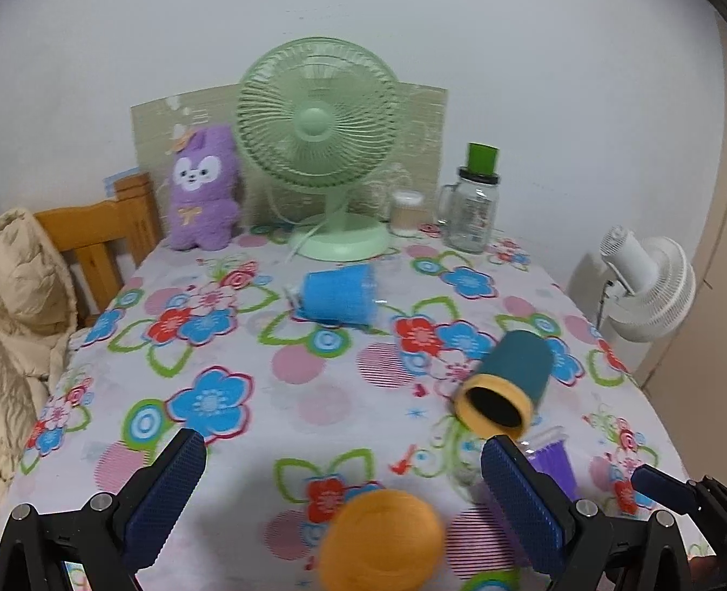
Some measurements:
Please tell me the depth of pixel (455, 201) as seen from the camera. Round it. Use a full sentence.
The depth of pixel (455, 201) is 54 cm.

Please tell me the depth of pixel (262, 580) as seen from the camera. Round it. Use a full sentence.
The depth of pixel (262, 580) is 15 cm.

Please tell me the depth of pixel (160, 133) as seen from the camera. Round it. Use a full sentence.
The depth of pixel (160, 133) is 50 cm.

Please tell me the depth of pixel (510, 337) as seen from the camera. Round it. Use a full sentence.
The depth of pixel (510, 337) is 30 cm.

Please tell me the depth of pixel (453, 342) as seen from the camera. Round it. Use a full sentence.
The depth of pixel (453, 342) is 36 cm.

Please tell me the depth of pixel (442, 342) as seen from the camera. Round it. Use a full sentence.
The depth of pixel (442, 342) is 36 cm.

